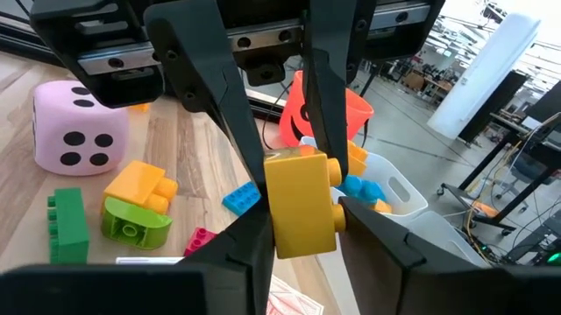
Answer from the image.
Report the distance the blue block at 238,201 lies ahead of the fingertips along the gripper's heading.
232mm

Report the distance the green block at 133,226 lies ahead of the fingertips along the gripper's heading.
127mm

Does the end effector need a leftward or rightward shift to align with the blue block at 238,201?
left

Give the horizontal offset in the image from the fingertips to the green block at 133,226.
left 147mm

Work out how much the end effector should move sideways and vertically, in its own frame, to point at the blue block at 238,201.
left 66mm, then down 127mm

